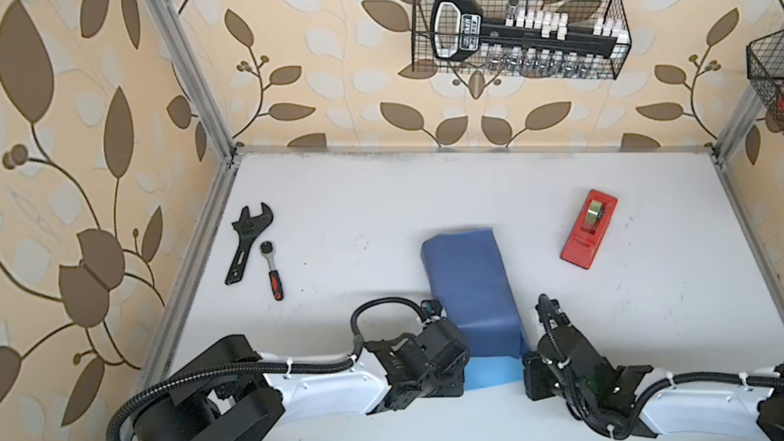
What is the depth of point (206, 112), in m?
1.165
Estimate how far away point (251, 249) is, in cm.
105.5
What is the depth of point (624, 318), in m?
0.959
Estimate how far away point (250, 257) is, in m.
1.051
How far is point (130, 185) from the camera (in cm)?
90.3
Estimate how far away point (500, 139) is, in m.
1.246
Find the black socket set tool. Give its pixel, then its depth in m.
(523, 42), 0.868 m
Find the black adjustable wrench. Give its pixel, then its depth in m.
(247, 227), 1.073 m
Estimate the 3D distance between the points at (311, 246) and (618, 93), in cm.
73.5
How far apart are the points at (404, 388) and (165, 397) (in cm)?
27.0
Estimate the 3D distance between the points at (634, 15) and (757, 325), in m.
0.616
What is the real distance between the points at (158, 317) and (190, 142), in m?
0.378
